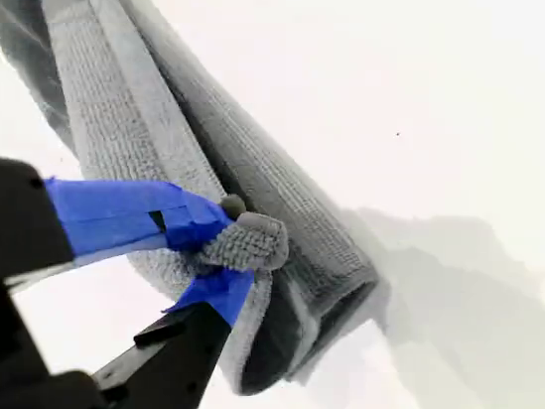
Tell me how far into the scene point x=506, y=185 sits, measured from the camera. Tell me briefly. Roughly 127 mm.
Point x=292, y=89 or point x=384, y=72, which one's closer? Tell me briefly. Point x=384, y=72.
please estimate depth for point x=340, y=211
Tell me briefly. Close to 164 mm.
What's the range from the camera to point x=540, y=384? Tell me briefly. About 129 mm.
how far is point x=226, y=78 from point x=292, y=89 in real life
Tell me briefly. Just about 36 mm.
Now find how far point x=506, y=185 is from point x=540, y=384. Tell me briefly. About 59 mm.
